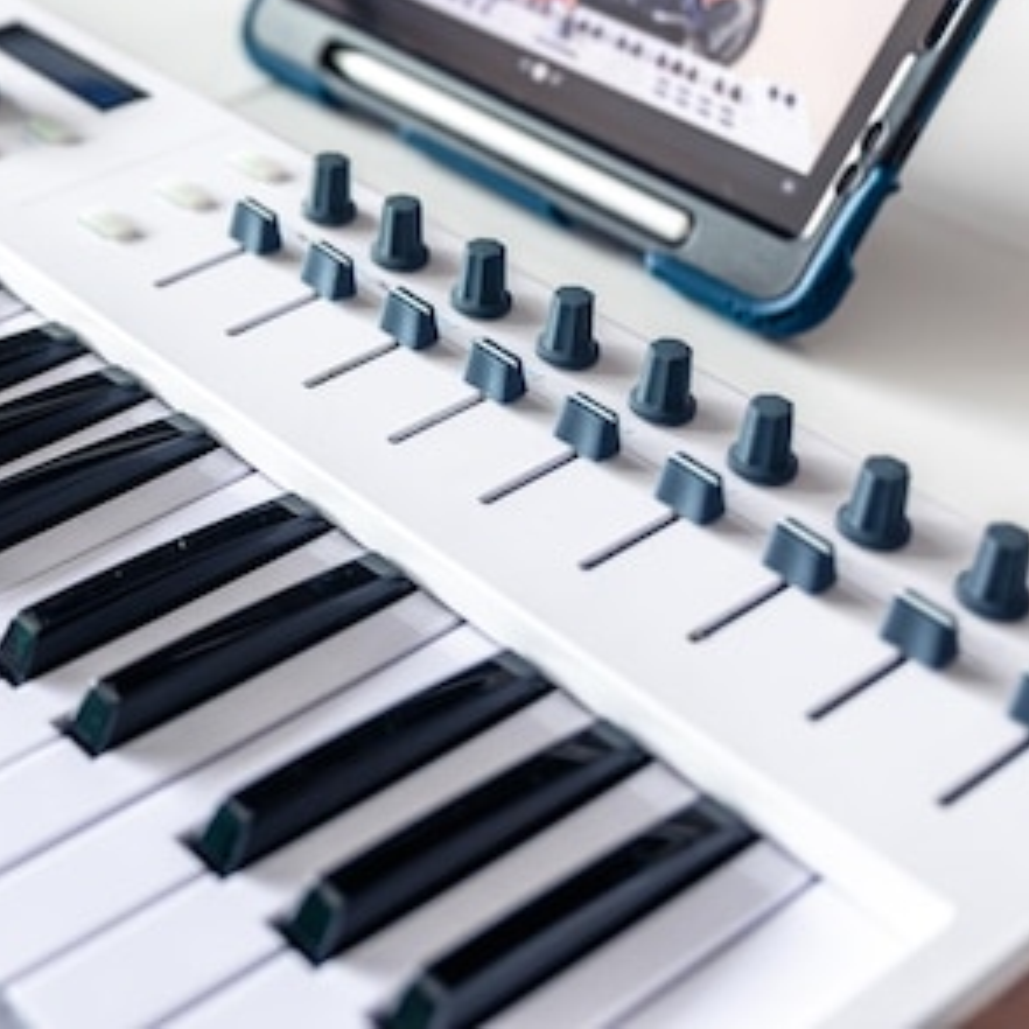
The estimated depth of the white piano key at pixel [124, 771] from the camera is 64.7 cm.
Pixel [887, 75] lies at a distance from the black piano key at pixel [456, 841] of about 24.6 cm.
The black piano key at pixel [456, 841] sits 62.6 cm from the camera.
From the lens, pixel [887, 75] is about 77.0 cm away.
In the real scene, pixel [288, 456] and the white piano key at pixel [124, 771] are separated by 10.0 cm, point to point.
